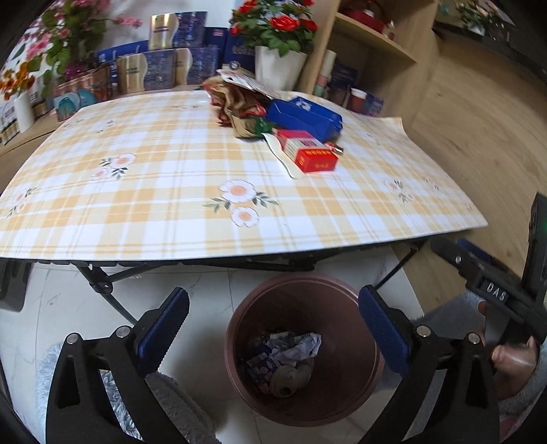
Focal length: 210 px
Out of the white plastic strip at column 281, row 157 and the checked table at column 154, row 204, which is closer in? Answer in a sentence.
Between the white plastic strip at column 281, row 157 and the checked table at column 154, row 204, the one more in the foreground is the checked table.
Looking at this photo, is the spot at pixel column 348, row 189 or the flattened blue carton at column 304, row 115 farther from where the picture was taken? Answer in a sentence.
Between the spot at pixel column 348, row 189 and the flattened blue carton at column 304, row 115, the object deeper in the scene is the flattened blue carton at column 304, row 115.
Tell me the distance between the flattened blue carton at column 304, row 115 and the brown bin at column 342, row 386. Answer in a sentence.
Taking depth into account, the flattened blue carton at column 304, row 115 and the brown bin at column 342, row 386 are 506 millimetres apart.
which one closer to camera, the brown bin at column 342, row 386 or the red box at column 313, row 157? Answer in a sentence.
Looking at the brown bin at column 342, row 386 and the red box at column 313, row 157, the camera sits closer to the red box.
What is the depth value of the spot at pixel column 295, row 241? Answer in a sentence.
Along the camera's viewing axis, the spot at pixel column 295, row 241 is 194 millimetres out.
